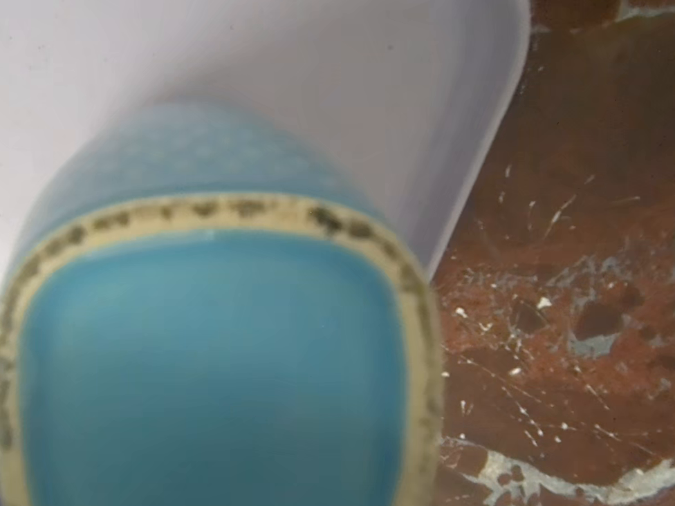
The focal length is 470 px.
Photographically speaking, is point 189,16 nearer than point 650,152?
Yes

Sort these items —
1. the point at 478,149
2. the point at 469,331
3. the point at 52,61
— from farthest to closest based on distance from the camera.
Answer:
the point at 469,331
the point at 478,149
the point at 52,61

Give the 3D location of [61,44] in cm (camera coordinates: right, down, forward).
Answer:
(-8.1, -5.9, 12.3)

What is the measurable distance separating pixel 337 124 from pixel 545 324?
0.10 m

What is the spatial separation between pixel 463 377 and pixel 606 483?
74 millimetres

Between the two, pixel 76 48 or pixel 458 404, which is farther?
pixel 458 404

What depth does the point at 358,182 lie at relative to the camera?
16.1 cm

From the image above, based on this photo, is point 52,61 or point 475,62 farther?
point 475,62

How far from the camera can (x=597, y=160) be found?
7.50 inches

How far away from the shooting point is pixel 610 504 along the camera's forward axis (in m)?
0.22

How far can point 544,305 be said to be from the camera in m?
0.20

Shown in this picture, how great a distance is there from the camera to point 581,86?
0.18 m

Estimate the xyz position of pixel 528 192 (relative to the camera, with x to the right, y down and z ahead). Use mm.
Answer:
(60, -19, 185)

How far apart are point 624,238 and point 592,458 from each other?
0.259 feet

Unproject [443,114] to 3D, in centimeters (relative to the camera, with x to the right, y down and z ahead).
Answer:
(3.0, -4.1, 16.6)

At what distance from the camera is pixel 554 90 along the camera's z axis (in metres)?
0.18

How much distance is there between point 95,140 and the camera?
0.13 metres

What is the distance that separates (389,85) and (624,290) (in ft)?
0.37

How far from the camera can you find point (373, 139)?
16.0 centimetres

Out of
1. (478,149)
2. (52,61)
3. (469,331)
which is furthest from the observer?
(469,331)

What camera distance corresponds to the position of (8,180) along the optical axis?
12.3 cm

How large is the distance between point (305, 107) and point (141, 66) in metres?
0.05

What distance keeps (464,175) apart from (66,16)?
128mm
